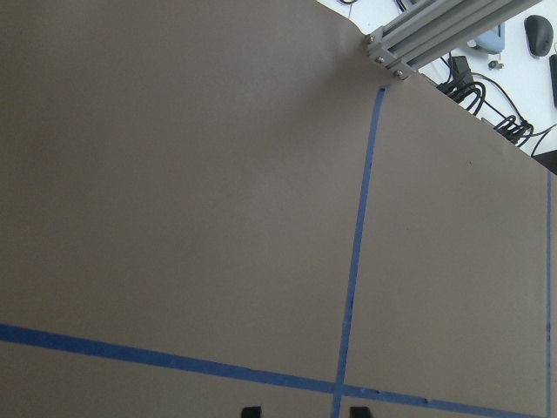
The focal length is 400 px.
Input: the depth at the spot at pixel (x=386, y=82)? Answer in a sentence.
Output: The camera is separated from the spot at pixel (x=386, y=82) by 0.500m.
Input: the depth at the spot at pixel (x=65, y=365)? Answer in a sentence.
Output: The camera is separated from the spot at pixel (x=65, y=365) by 0.267m.
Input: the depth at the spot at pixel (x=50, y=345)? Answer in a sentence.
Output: The camera is separated from the spot at pixel (x=50, y=345) by 0.266m.
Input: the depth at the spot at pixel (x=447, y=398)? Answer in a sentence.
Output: The camera is separated from the spot at pixel (x=447, y=398) by 0.461m.
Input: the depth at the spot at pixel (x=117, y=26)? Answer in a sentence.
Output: The camera is separated from the spot at pixel (x=117, y=26) by 0.327m.
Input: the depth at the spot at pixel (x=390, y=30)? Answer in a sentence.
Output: The camera is separated from the spot at pixel (x=390, y=30) by 0.460m.
